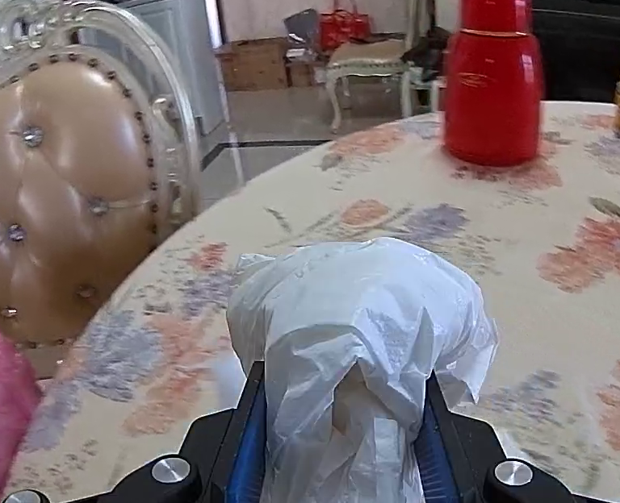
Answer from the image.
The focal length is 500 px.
Query: distance from camera to the spot at (163,171) in cm? A rough figure will do.
Result: 63
Query: distance from camera to the spot at (617,1) in cm? A rough figure will do.
Result: 180
Query: distance from camera to the spot at (472,43) in cm? A rough figure will do.
Result: 55
Query: distance from camera to the plastic bag at (362,370) in cm? A rough figure will do.
Result: 9
Query: distance from camera to the spot at (324,103) in cm? A rough figure will do.
Result: 348
